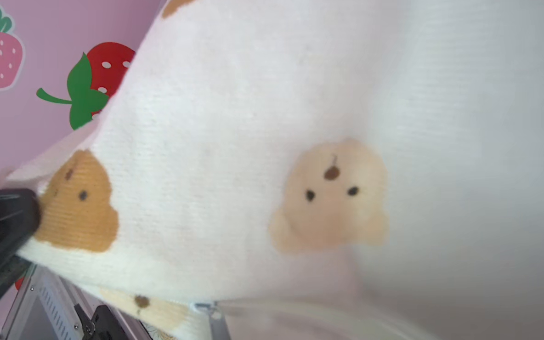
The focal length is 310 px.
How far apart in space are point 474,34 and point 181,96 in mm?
80

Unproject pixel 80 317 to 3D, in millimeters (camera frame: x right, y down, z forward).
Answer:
(-275, 198, 390)

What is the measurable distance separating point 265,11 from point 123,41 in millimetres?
471

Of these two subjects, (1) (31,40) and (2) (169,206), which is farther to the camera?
(1) (31,40)

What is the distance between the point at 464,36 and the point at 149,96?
88mm

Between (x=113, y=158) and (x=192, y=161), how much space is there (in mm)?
27

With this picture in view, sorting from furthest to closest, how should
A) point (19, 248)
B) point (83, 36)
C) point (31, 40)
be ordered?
1. point (83, 36)
2. point (31, 40)
3. point (19, 248)

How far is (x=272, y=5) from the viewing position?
0.325ft

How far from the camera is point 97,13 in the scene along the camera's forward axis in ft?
1.42

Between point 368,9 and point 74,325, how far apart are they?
1.683 feet

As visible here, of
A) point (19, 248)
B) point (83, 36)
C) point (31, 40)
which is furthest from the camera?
point (83, 36)

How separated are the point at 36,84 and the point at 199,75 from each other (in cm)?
44.5

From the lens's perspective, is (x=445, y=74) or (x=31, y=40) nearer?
(x=445, y=74)

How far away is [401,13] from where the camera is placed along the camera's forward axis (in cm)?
9.1

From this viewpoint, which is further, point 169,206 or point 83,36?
point 83,36

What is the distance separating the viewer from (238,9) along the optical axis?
9.8cm

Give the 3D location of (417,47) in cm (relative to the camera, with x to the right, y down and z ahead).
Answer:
(3.7, -3.0, 9.3)

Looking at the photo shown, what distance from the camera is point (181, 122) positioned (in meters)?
0.10

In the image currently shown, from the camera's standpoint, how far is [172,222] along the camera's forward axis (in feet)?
0.32

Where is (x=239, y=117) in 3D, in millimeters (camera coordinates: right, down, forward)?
(-11, -16, 101)

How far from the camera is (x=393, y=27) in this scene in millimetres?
92

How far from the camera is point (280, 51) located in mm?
101

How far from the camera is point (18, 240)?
0.296 feet
